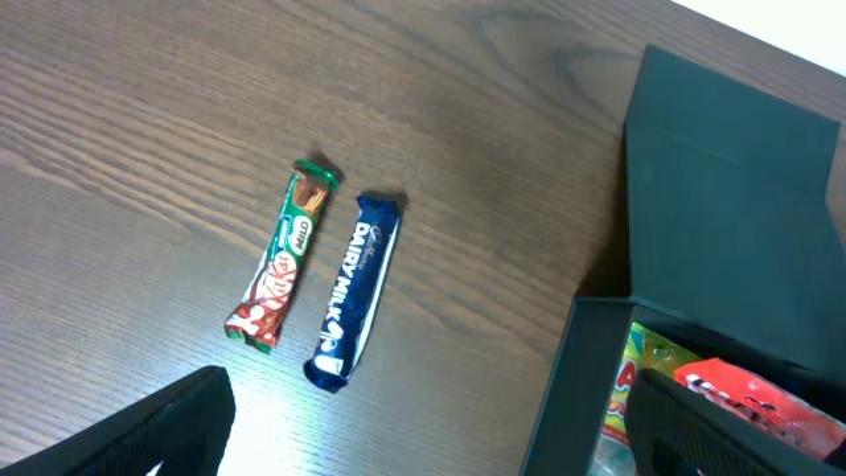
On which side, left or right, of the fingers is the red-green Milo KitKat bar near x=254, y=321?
left
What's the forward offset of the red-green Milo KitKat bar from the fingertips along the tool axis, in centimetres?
17.2 centimeters
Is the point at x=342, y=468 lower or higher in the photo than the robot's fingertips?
lower
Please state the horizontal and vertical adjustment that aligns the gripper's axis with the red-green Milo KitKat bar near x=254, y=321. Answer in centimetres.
12.0 centimeters left, 11.2 centimeters down
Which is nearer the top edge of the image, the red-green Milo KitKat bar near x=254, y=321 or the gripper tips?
the red-green Milo KitKat bar near x=254, y=321
